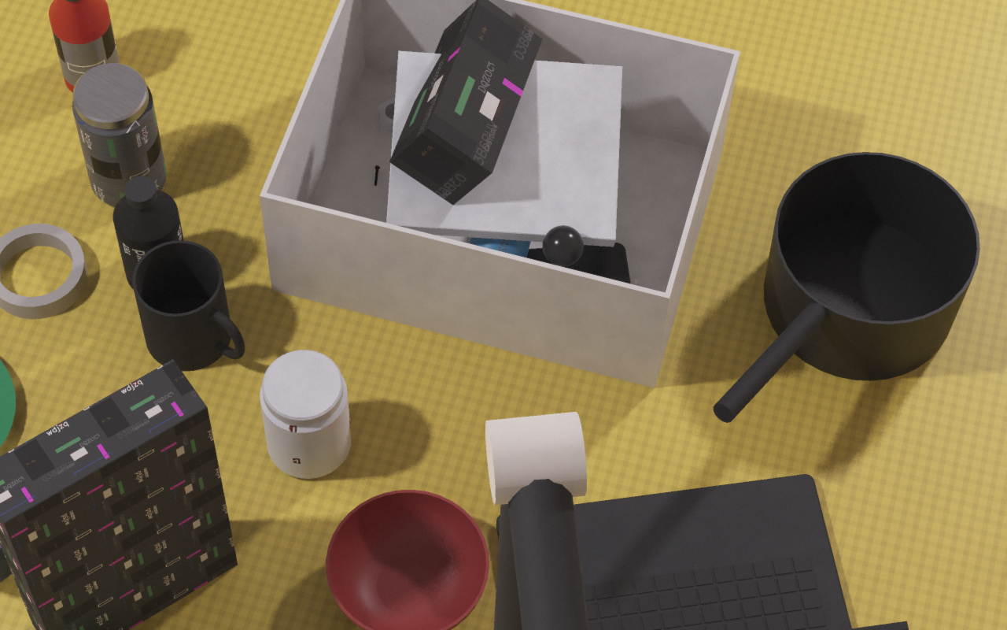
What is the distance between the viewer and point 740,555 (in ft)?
6.89

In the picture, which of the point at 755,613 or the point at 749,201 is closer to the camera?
the point at 755,613

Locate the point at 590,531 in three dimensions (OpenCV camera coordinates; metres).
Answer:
(0.082, 0.205, 2.110)

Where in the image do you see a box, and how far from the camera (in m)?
(467, 101), 2.135 m

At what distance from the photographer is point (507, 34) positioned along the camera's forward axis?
220.4 cm

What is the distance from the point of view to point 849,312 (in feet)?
7.39

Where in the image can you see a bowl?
[407,562]

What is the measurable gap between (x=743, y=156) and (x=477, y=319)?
0.37 m

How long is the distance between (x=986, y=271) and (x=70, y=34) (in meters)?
0.97

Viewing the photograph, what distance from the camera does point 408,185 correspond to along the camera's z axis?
85.40 inches

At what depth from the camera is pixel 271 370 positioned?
2.07 metres

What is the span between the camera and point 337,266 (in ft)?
7.15

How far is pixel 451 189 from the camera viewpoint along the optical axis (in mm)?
2147

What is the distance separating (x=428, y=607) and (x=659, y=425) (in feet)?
0.98

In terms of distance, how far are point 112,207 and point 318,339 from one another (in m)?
0.27

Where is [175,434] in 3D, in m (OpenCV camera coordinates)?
(-0.270, 0.098, 1.835)

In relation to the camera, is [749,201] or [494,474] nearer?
[494,474]

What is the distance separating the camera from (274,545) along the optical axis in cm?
210.9
